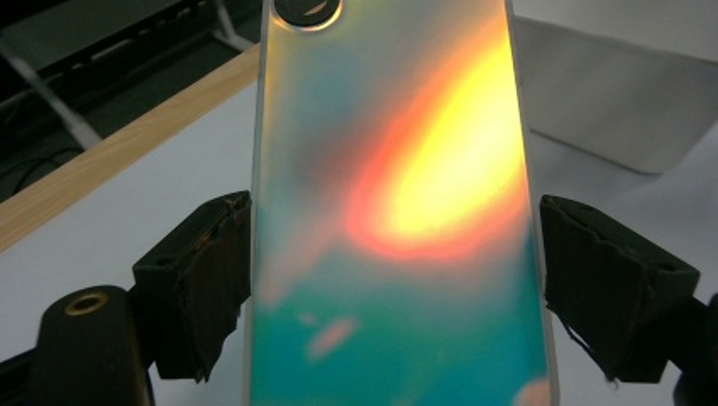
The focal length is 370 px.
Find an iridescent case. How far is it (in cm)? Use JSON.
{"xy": [397, 315], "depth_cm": 8.5}
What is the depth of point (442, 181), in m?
0.090
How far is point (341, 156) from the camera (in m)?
0.091
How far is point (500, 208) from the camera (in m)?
0.088
